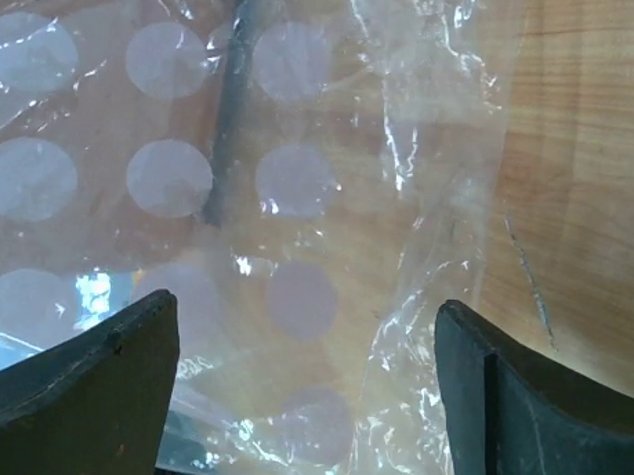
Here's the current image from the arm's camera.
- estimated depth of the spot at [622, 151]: 12.7cm
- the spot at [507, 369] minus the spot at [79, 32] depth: -8.6cm
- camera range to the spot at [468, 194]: 17.3cm
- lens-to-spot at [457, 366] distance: 12.0cm
